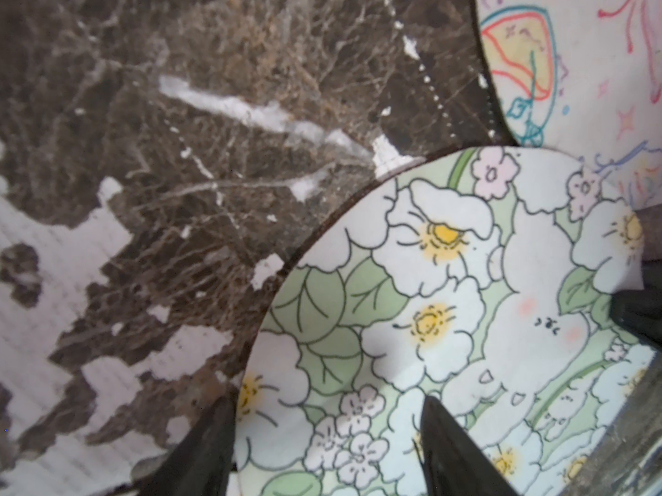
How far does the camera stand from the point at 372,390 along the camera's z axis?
10.9 centimetres

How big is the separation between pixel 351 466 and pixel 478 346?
6.2 centimetres

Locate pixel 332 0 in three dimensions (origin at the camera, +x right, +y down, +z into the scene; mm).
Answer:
(0, -60, 77)

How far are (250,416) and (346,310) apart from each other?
0.043 meters

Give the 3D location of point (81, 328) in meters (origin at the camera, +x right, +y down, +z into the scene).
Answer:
(-0.065, 0.019, 0.081)

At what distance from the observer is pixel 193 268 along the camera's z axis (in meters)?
0.085

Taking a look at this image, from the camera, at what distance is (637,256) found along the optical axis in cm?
12.6

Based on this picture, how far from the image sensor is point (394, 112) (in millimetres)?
89

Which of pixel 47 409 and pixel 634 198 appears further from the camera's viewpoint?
pixel 634 198

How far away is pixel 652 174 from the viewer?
0.123m

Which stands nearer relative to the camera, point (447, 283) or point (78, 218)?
point (78, 218)

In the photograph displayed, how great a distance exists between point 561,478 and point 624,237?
0.118 m

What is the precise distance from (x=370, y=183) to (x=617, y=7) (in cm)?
9.9

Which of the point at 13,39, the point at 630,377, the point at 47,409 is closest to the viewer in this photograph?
the point at 13,39

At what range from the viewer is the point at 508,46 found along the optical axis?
0.092 m

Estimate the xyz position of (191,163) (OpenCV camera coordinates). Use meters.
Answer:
(-0.036, -0.020, 0.078)

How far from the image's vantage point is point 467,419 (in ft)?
0.419

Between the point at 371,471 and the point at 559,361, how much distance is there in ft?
0.293

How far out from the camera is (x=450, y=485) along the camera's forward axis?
0.076 metres

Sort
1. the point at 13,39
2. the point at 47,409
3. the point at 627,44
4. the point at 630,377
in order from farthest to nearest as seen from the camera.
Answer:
the point at 630,377, the point at 627,44, the point at 47,409, the point at 13,39

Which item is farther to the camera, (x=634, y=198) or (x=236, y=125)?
(x=634, y=198)

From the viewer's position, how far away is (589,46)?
0.100m

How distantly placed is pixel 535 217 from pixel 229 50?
0.109 meters
